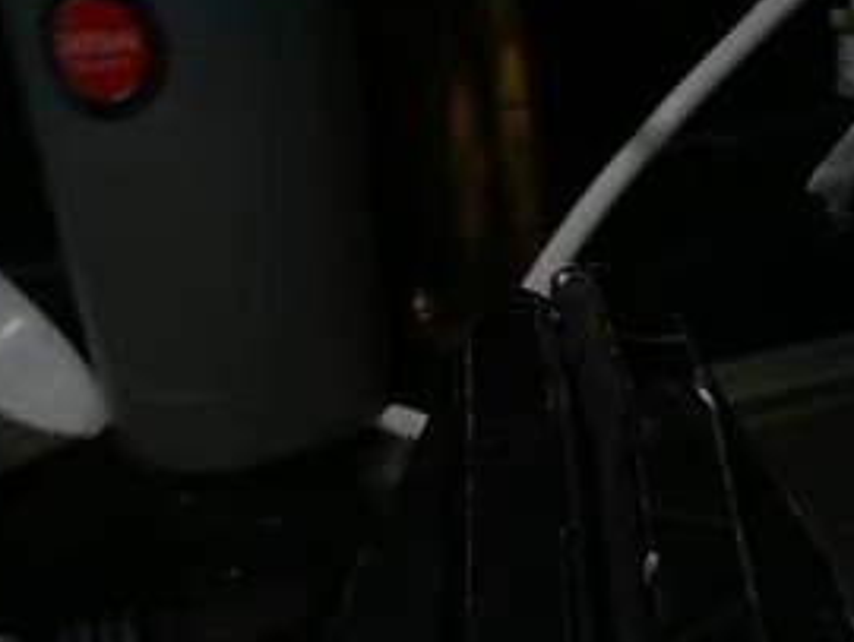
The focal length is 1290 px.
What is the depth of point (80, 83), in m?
0.408
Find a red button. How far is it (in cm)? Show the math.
Pixel: (102, 49)
Opposite edges: (52, 49), (153, 49)
Apparent size = 153 - 52 = 101 px
Physical size ≈ 3.3 cm
Depth = focal length × physical size / apparent size = 1290 × 3.3 / 101 = 42.1 cm
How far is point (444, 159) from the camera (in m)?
0.490
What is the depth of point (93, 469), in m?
0.457
